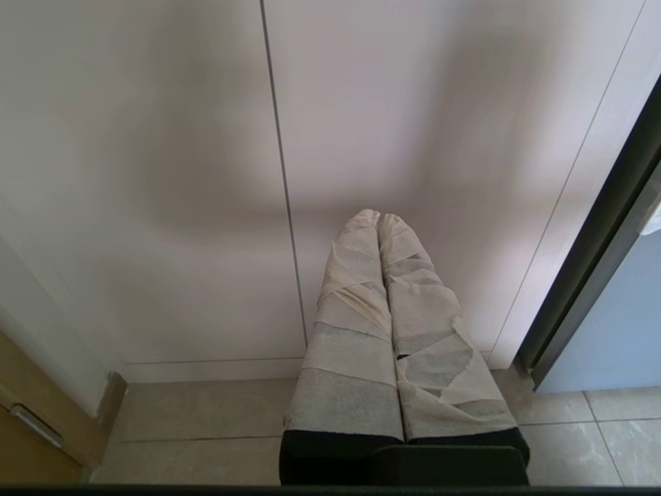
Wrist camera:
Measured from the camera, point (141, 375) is 116 cm away.
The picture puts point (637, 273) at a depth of 78 cm.
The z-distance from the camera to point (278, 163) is 69 cm.
